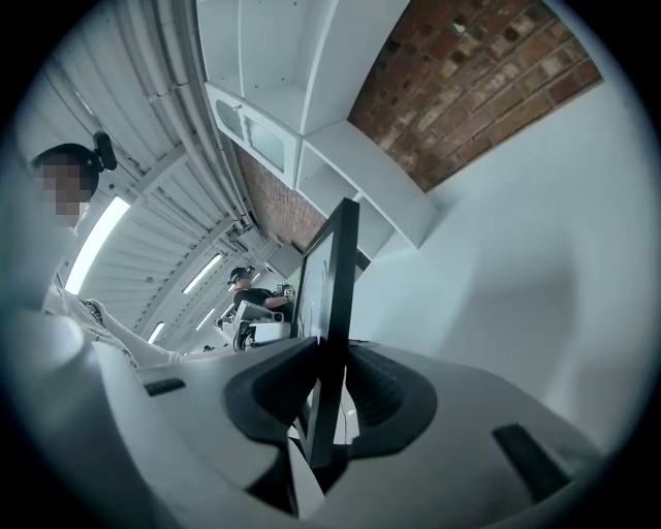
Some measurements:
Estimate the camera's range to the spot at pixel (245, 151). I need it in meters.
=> The estimated depth of the spot at pixel (245, 151) from the camera is 1.29 meters.
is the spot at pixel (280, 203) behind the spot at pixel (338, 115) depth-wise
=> Yes.
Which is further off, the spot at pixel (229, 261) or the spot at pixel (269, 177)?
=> From the camera's viewpoint, the farther of the spot at pixel (229, 261) and the spot at pixel (269, 177) is the spot at pixel (229, 261).
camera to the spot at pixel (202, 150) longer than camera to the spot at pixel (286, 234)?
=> No.
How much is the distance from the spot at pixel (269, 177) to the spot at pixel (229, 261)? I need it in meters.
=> Measured point to point, the spot at pixel (269, 177) and the spot at pixel (229, 261) are 3.79 meters apart.
